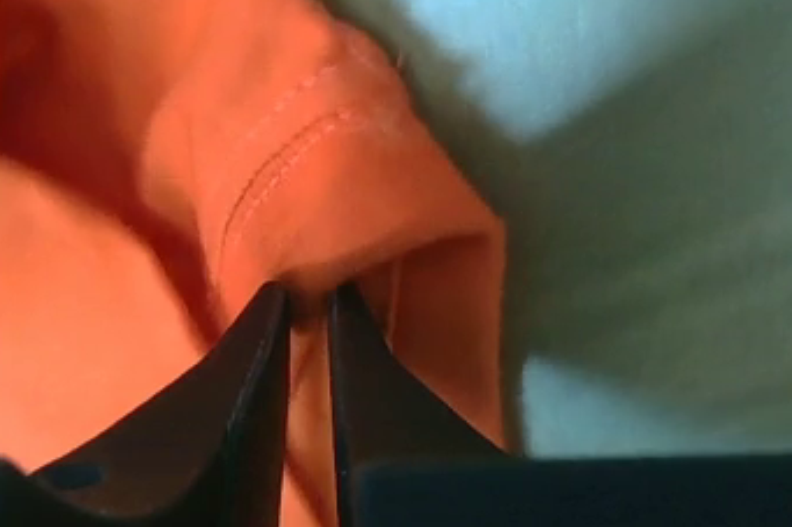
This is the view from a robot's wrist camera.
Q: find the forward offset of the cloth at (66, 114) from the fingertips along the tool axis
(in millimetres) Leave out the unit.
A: 33
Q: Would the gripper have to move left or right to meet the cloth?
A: left
